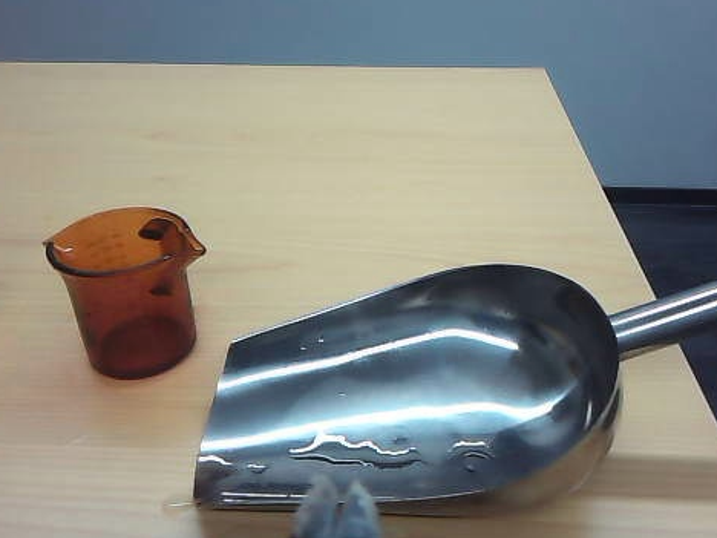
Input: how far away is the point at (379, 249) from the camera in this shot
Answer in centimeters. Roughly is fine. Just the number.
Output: 43
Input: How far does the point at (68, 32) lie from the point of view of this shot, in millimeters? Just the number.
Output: 1750
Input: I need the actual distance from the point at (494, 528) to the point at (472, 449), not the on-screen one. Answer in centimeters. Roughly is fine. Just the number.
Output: 3
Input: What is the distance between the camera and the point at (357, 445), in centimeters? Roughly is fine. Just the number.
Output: 28
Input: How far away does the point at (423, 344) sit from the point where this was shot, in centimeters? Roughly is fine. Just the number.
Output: 31
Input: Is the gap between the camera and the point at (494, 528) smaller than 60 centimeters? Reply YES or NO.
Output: YES
